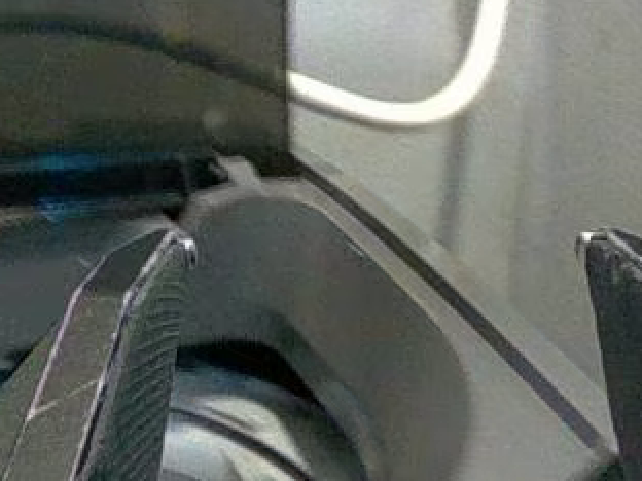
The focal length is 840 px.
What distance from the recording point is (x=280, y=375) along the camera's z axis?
1.535ft

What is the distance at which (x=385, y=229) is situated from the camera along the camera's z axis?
16.20 inches

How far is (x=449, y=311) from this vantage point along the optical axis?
13.57 inches

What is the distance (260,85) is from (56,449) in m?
0.408

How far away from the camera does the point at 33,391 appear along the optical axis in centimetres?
7.7

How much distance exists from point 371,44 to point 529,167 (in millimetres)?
264

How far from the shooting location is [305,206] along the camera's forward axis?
1.429ft

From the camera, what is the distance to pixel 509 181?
33.22 inches

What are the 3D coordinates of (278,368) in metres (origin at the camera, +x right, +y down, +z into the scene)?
(-0.023, 0.069, 0.467)

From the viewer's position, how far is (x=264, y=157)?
47.9cm

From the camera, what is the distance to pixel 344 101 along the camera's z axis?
0.616 metres

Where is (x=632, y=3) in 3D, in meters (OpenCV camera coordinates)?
(0.279, -0.212, 0.726)

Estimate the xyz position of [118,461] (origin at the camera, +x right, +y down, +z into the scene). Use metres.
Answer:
(-0.019, 0.020, 0.080)

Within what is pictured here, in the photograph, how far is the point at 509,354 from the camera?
0.305 m
